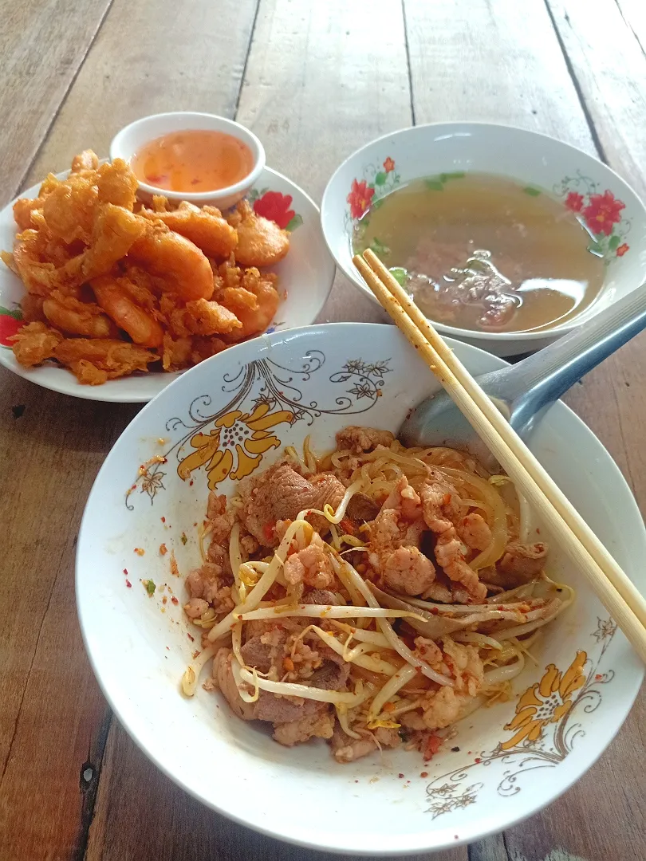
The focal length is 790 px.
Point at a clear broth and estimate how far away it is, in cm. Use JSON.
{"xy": [483, 252], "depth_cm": 38.8}
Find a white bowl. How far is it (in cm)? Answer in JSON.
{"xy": [181, 125], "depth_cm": 40.9}
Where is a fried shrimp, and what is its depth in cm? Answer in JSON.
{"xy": [101, 358], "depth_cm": 32.9}
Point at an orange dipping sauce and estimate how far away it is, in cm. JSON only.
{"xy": [193, 161], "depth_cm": 40.6}
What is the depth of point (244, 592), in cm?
28.3
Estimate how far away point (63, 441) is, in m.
0.34
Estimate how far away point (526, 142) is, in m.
0.40
